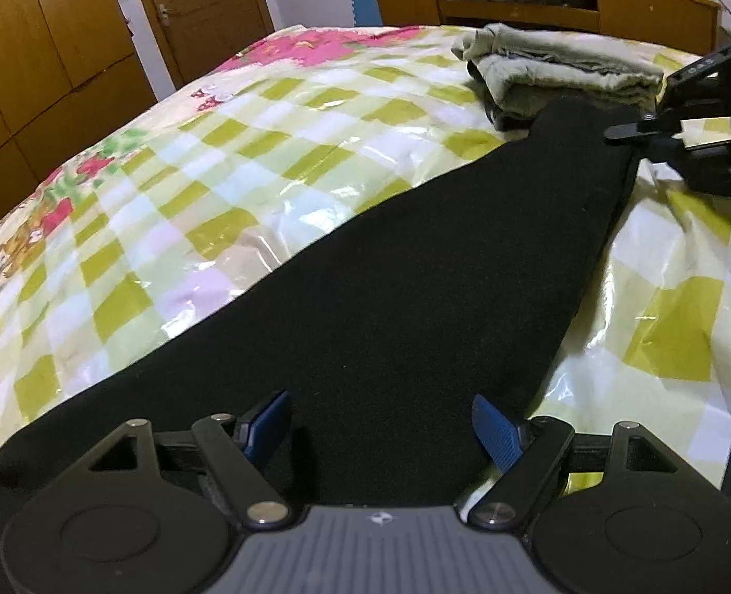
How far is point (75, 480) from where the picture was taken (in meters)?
0.056

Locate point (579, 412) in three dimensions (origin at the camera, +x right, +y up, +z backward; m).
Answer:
(0.097, -0.052, -0.151)

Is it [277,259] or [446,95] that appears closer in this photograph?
[277,259]

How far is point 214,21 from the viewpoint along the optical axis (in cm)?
207.5

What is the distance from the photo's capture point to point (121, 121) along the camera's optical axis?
166.4cm

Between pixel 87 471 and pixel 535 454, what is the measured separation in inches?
3.91

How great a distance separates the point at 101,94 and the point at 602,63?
224.0 centimetres

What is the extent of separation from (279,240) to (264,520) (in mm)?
248

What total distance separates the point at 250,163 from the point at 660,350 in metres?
0.402

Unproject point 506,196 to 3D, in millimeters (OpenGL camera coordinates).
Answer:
(85, 61, -219)

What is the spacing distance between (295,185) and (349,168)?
0.051m

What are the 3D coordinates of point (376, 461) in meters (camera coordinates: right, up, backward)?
(0.004, -0.064, -0.141)

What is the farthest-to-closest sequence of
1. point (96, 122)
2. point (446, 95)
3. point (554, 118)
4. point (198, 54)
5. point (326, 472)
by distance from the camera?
point (198, 54) > point (96, 122) > point (446, 95) > point (554, 118) > point (326, 472)

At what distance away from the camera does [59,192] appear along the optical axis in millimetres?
592

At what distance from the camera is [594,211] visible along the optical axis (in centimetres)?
20.1

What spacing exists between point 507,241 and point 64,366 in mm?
332

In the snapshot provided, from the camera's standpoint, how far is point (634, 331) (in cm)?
17.0

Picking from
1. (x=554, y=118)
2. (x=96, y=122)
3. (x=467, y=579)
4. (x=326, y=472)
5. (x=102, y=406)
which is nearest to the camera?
(x=467, y=579)

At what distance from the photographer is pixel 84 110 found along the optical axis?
147.3 centimetres

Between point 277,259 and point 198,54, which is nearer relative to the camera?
point 277,259

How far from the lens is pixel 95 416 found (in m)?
0.166

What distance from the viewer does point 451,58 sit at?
0.542m

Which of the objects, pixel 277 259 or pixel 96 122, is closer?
pixel 277 259
